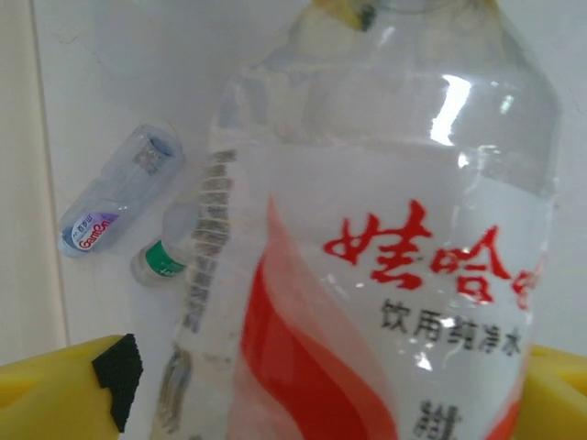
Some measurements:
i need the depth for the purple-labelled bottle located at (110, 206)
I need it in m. 0.360 m
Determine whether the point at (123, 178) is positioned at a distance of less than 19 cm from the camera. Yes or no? no
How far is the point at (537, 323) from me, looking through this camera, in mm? 235 mm
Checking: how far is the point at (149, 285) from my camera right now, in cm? 37.9 cm
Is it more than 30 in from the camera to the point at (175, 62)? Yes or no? no
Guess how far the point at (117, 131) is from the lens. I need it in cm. 42.7 cm
